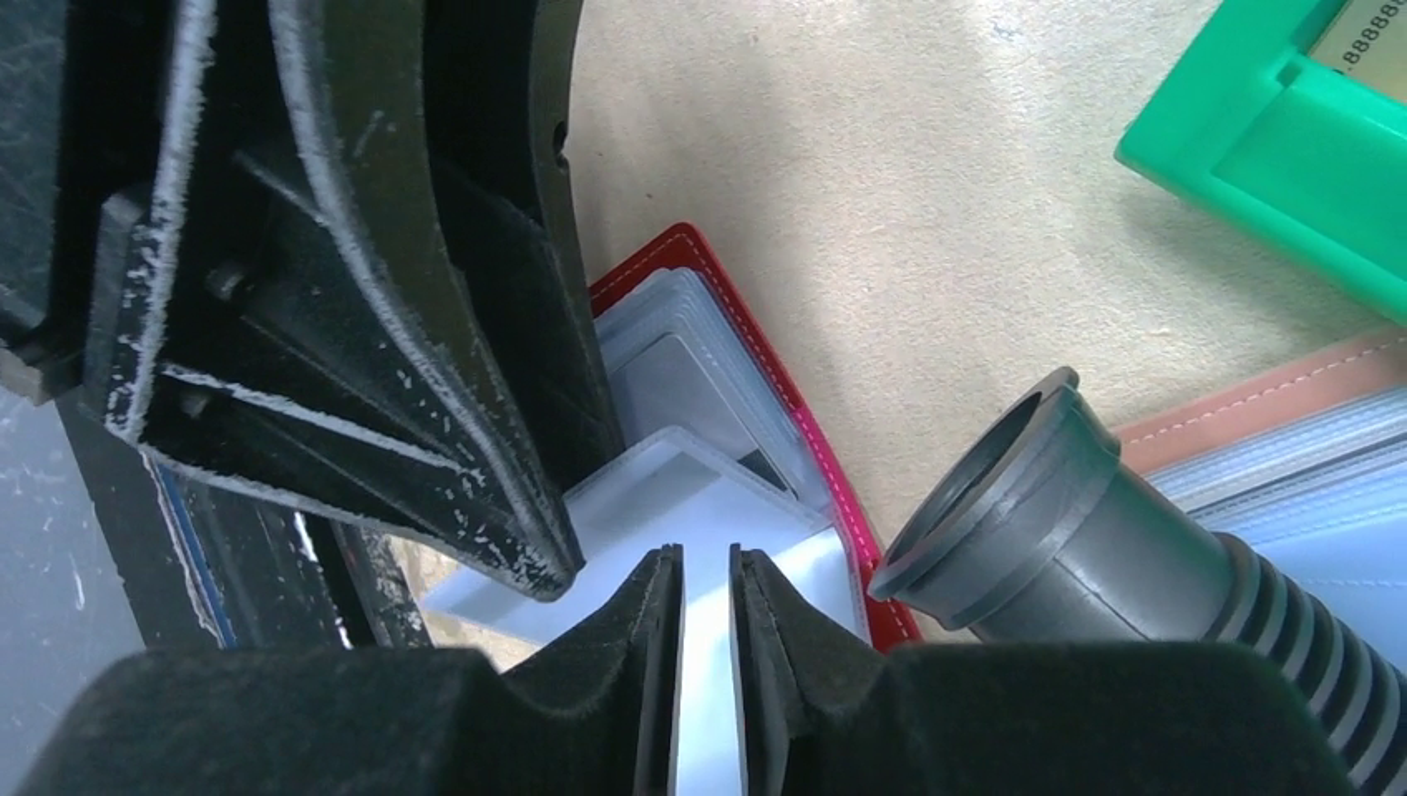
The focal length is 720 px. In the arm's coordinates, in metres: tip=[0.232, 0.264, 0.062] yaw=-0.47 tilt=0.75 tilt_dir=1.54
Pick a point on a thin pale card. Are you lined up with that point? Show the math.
Thin pale card: pixel (1361, 48)
Spot straight below the gripper: (780, 523)
Offset right in the picture ≈ 0.121 m
Offset up in the picture ≈ 0.105 m
Picture right, in the arm's axes = (cos(yaw), sin(yaw)) = (cos(-0.47), sin(-0.47)) = (0.892, -0.453)
Picture up, in the arm's axes = (-sin(yaw), cos(yaw)) = (0.453, 0.892)
Move = offset right × picture right + offset up × picture up = 0.121 × (0.892, -0.453) + 0.105 × (0.453, 0.892) = (0.155, 0.039) m
Target = tip + move = (0.232, 0.264) + (0.155, 0.039) = (0.387, 0.303) m
Distance to move = √(0.155² + 0.039²) = 0.160 m
Lined up (within 0.02 m)? 0.160 ≥ 0.02, so no
